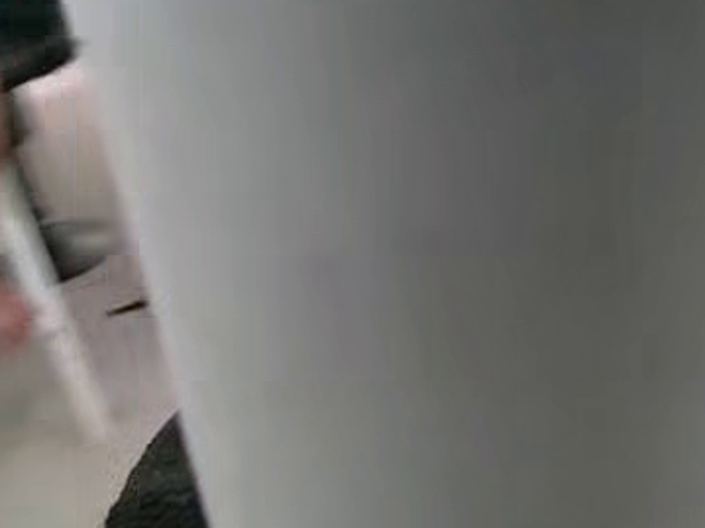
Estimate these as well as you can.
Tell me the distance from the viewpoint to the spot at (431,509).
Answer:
I'd say 0.055 m.
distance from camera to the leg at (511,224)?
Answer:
Depth: 0.044 m.
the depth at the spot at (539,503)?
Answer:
It's 0.053 m away.
